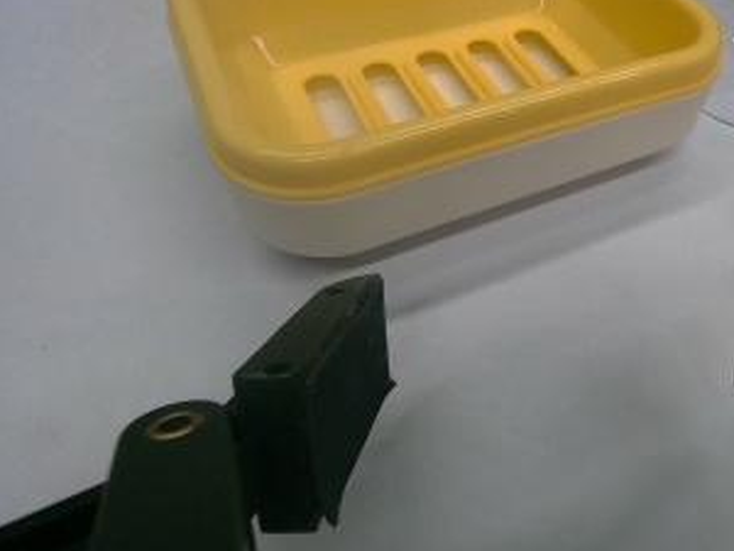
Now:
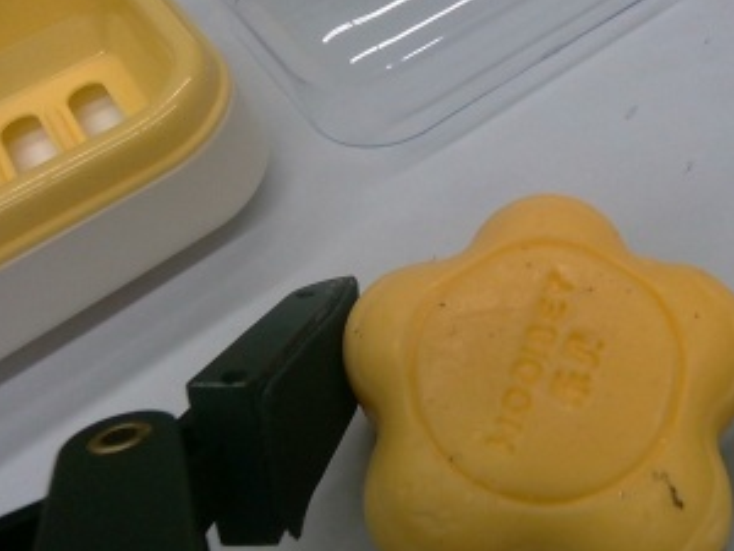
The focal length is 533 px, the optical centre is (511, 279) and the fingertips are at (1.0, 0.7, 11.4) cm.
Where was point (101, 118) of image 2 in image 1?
[536, 57]
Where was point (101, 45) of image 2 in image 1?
[539, 5]
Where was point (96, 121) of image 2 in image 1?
[534, 58]
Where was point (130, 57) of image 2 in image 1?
[568, 19]
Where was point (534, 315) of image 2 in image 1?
out of view
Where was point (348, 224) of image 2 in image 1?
out of view
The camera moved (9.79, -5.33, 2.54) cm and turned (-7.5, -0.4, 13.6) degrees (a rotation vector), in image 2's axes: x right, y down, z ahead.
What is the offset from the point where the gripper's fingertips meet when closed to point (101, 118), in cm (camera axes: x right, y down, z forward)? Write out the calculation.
Match in image 1: (536, 57)
Lens distortion: small
Without the rotation = (536, 57) rotated by (7.5, 0.4, -13.6) degrees = (476, -30)
Disparity in x = 476 - 101 = 375 px
Pixels from centre = 476 - 511 = -35 px
Depth = (focal length * move right - pixels from centre * move ahead) / disparity = (533 * 9.79 - (-35) * 2.54) / 375 = (5218.07 - (-88.9)) / 375 = 5306.97 / 375 = 14.2 cm
Right of the camera ≈ -11.1 cm
Down from the camera ≈ -4.3 cm
Offset = (right, down, depth) - fingertips = (-11.1, -4.3, 14.2) - (1.0, 0.7, 11.4) = (-12.1, -5.0, 2.8) cm
Between the fingers? no
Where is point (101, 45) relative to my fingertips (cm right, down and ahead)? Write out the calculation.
Match in image 1: (539, 5)
Lens distortion: small
Without the rotation = (539, 5) rotated by (7.5, 0.4, -13.6) degrees = (466, -89)
Disparity in x = 466 - 101 = 365 px
Pixels from centre = 466 - 511 = -45 px
Depth = (focal length * move right - pixels from centre * move ahead) / disparity = (533 * 9.79 - (-45) * 2.54) / 365 = (5218.07 - (-114.3)) / 365 = 5332.37 / 365 = 14.6 cm
Right of the camera ≈ -11.4 cm
Down from the camera ≈ -6.5 cm
Offset = (right, down, depth) - fingertips = (-11.4, -6.5, 14.6) - (1.0, 0.7, 11.4) = (-12.4, -7.2, 3.2) cm
Between the fingers? no
